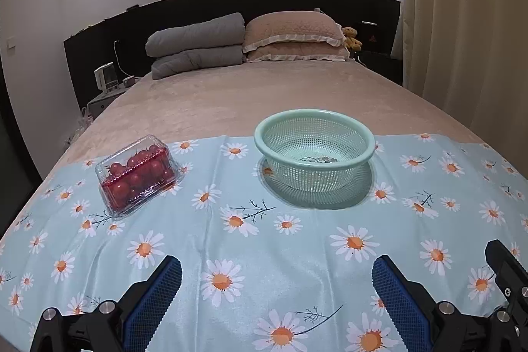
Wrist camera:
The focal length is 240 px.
Input: From the camera, how far is the mint green plastic colander basket in centimetres? Answer in JSON.
Output: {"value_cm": 49.7}
Input: Please work out how wide the mint green plastic colander basket is. [centimetres] Answer in JSON.
Output: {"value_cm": 18.2}
Input: In this picture, how far from the camera is the daisy-print cloth in centimetres? Answer in JSON.
Output: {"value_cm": 24.4}
